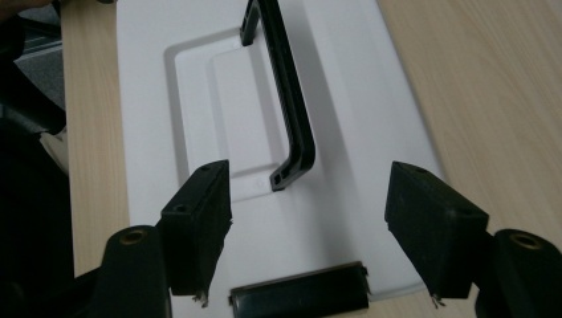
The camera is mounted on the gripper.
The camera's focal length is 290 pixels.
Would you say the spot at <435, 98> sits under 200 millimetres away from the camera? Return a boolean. false
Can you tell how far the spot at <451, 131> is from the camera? approximately 302 millimetres
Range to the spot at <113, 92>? approximately 358 millimetres
